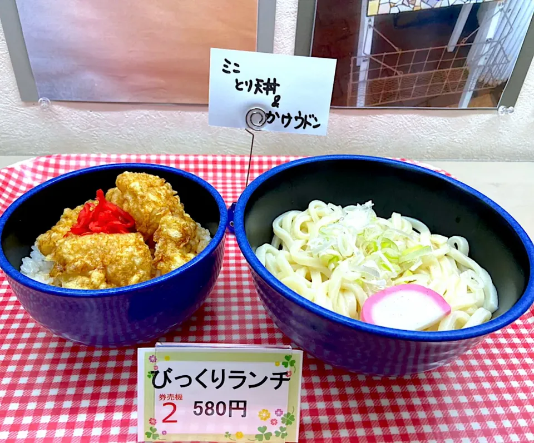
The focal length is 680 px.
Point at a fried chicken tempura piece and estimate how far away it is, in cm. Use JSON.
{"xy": [102, 260], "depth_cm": 42.2}
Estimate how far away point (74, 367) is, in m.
0.443
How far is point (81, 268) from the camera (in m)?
0.419
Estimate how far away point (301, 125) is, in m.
0.512
